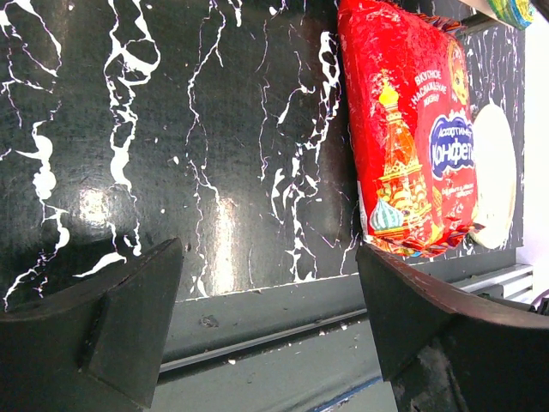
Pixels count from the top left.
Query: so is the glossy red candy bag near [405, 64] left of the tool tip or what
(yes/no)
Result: No
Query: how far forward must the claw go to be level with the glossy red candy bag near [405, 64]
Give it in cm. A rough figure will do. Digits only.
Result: 18
